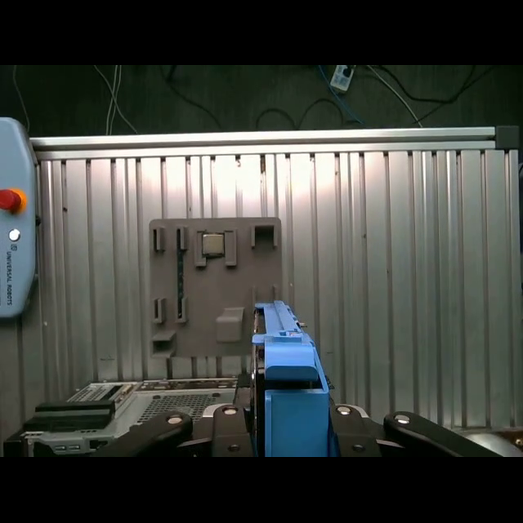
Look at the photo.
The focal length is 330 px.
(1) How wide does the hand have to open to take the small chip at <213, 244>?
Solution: Approximately 3.4 cm
